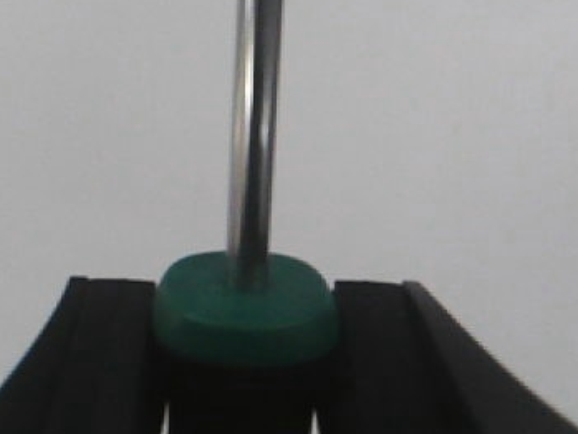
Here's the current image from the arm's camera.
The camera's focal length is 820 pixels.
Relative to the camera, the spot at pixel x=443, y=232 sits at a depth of 0.305 metres.
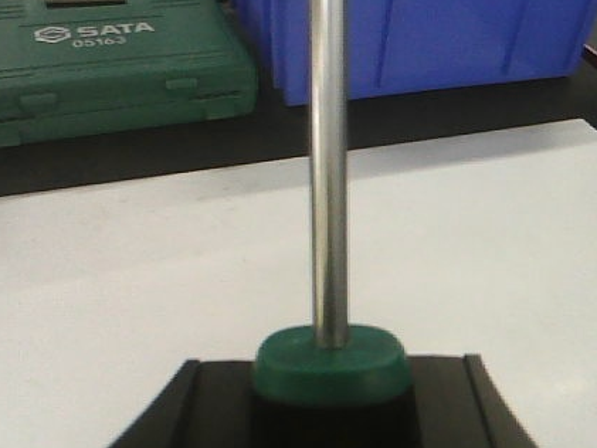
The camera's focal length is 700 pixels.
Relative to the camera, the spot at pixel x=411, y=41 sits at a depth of 0.890 metres.
